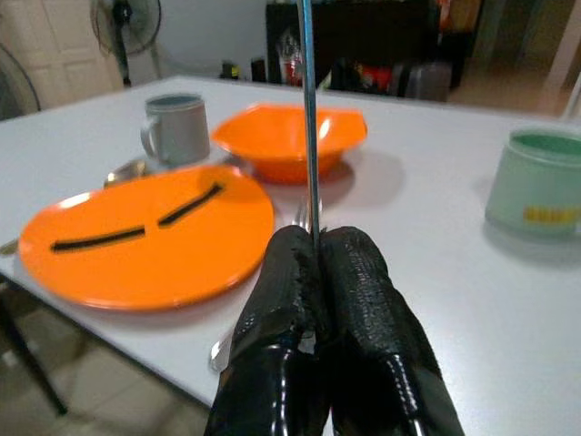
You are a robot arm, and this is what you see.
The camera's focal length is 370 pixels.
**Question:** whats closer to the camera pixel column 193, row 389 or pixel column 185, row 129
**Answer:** In the comparison between pixel column 193, row 389 and pixel column 185, row 129, the closer to the camera is pixel column 193, row 389.

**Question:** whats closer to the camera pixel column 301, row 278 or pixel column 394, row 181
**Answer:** In the comparison between pixel column 301, row 278 and pixel column 394, row 181, the closer to the camera is pixel column 301, row 278.

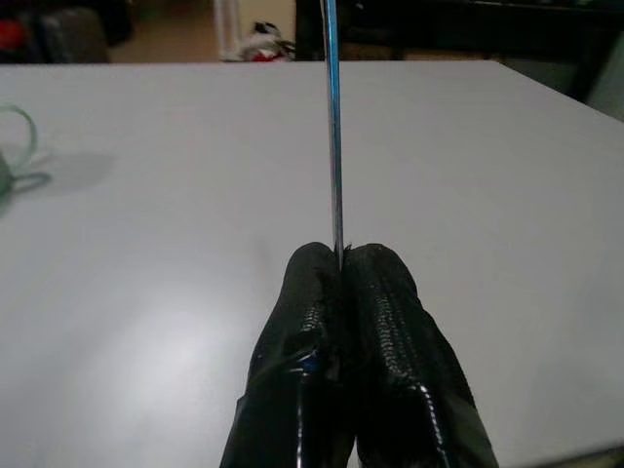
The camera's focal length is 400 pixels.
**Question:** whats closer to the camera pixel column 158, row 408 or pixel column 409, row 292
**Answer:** In the comparison between pixel column 158, row 408 and pixel column 409, row 292, the closer to the camera is pixel column 409, row 292.

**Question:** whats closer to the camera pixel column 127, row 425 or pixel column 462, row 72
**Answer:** In the comparison between pixel column 127, row 425 and pixel column 462, row 72, the closer to the camera is pixel column 127, row 425.

